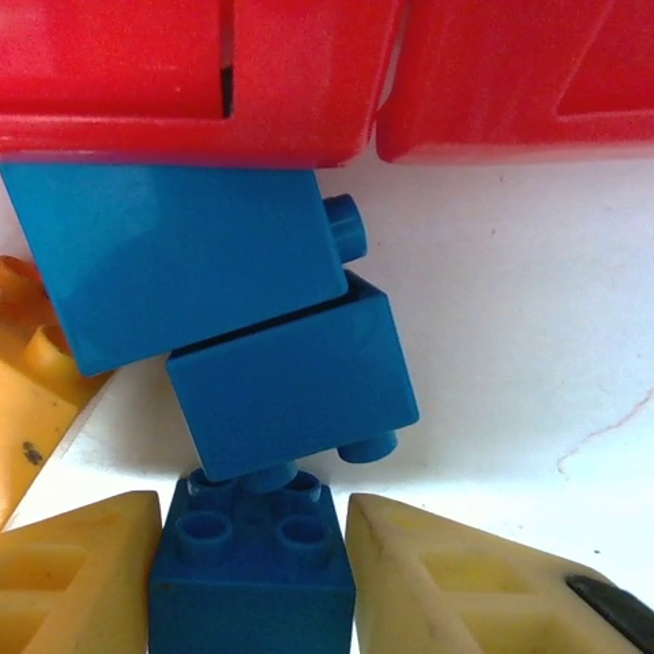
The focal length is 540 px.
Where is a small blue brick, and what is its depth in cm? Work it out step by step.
Location: (251, 572)
Edges: (154, 562), (348, 562)
Size in the image = 348 − 154 = 194 px
True size ≈ 3.0 cm
Distance from the camera = focal length × true size ÷ size in the image = 540 × 3.0 ÷ 194 = 8.4 cm
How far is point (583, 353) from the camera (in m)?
0.104
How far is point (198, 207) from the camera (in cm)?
6.9
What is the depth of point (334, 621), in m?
0.078
